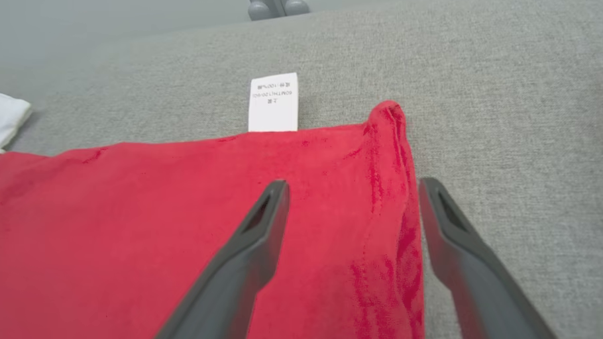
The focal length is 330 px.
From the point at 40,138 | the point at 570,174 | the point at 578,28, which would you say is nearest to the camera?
the point at 570,174

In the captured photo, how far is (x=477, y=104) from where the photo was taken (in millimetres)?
158

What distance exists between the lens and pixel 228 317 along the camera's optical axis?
0.068 metres

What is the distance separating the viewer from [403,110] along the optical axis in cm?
16.7

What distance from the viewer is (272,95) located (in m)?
0.176

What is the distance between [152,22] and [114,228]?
1.964 ft

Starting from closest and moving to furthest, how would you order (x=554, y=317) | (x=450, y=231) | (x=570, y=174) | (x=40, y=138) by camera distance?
1. (x=450, y=231)
2. (x=554, y=317)
3. (x=570, y=174)
4. (x=40, y=138)

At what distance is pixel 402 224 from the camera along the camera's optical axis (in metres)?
0.130

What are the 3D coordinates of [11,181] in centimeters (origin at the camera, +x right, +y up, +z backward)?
(-16.3, -0.6, -19.9)

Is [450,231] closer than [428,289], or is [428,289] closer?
[450,231]

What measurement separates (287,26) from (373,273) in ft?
0.682

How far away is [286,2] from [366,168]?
19.42 inches

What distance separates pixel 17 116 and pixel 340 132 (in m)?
0.253

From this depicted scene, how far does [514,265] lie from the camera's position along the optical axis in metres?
0.113

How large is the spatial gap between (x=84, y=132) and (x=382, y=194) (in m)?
0.203

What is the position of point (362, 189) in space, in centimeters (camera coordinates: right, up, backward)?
(2.8, -0.9, -14.5)

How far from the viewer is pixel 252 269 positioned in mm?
80

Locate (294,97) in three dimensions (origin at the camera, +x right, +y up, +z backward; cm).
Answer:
(-0.3, 3.8, -17.2)

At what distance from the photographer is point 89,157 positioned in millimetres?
198

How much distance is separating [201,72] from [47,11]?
2.119ft

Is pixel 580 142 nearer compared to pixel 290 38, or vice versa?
pixel 580 142

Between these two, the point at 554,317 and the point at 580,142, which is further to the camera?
the point at 580,142

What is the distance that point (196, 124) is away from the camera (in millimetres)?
203
